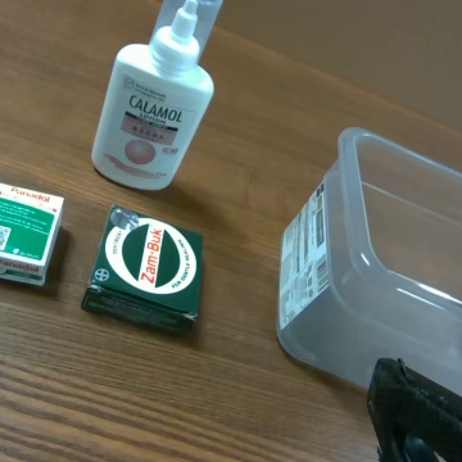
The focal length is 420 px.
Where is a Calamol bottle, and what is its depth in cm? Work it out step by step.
Location: (161, 87)
Opposite edges: (110, 79), (207, 105)
Apparent size = √((207 - 110)² + (105 - 79)²) = 100 px
Real size ≈ 6.1 cm
Depth = focal length · real size / apparent size = 420 · 6.1 / 100 = 25.6 cm
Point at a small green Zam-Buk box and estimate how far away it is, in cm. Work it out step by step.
Location: (146, 276)
Opposite edges: (97, 256), (199, 288)
Apparent size = √((199 - 97)² + (288 - 256)²) = 107 px
Real size ≈ 6.0 cm
Depth = focal length · real size / apparent size = 420 · 6.0 / 107 = 23.6 cm
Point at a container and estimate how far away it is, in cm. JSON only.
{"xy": [425, 248], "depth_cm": 31.7}
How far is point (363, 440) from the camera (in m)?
0.243
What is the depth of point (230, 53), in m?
0.514
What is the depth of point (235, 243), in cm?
31.0
